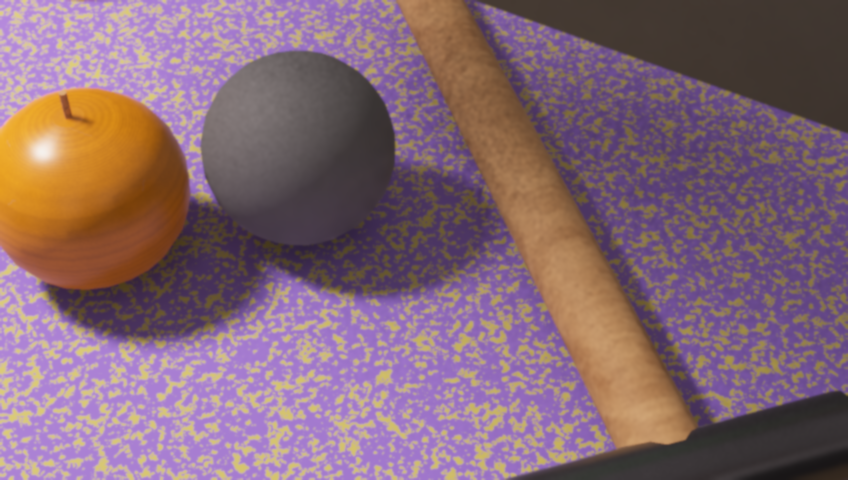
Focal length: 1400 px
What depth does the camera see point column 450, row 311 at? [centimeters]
Approximately 47.2 cm
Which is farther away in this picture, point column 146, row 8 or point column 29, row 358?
Point column 146, row 8
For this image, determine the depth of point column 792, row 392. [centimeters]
Approximately 44.6 cm
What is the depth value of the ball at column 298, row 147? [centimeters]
Approximately 44.7 cm
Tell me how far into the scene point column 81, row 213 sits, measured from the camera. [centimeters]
Approximately 43.8 cm
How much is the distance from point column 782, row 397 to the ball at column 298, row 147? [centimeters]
Approximately 17.4 cm
